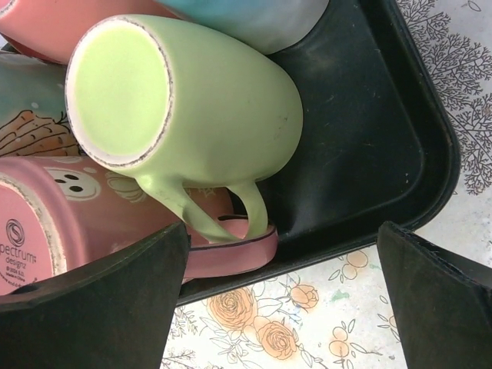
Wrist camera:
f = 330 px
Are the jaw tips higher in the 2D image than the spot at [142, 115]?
No.

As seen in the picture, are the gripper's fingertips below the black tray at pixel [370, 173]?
Yes.

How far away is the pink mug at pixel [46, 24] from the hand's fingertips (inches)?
Roughly 5.5 inches.

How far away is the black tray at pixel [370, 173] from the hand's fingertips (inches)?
Roughly 2.8 inches.

